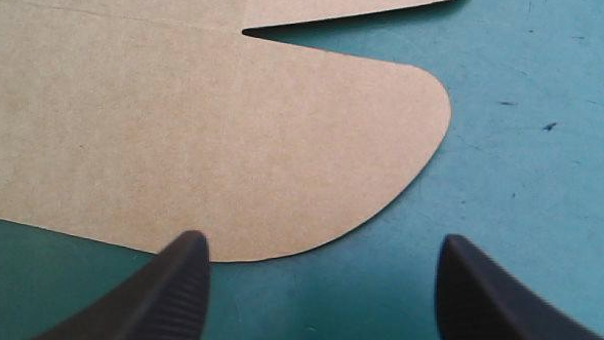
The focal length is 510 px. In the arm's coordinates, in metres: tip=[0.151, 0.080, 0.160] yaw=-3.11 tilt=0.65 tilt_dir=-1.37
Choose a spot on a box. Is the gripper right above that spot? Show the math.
Box: pixel (196, 118)
Where the gripper would land: (343, 274)
Gap right in the image: about -0.065 m
Gap up in the image: about 0.065 m
Image right, in the arm's axes = (cos(yaw), sin(yaw)) = (cos(-3.11), sin(-3.11)) = (-1.000, -0.032)
Image up, in the arm's axes = (-sin(yaw), cos(yaw)) = (0.032, -1.000)
Move = gap right * image right + gap up * image up = -0.065 * (-1.000, -0.032) + 0.065 * (0.032, -1.000) = (0.067, -0.063) m
Goal = tip + move = (0.151, 0.080) + (0.067, -0.063) = (0.218, 0.017) m
Distance to move = sqrt(0.067^2 + (-0.063)^2) = 0.092 m
Lined up (within 0.02 m)? 0.092 >= 0.02, so no
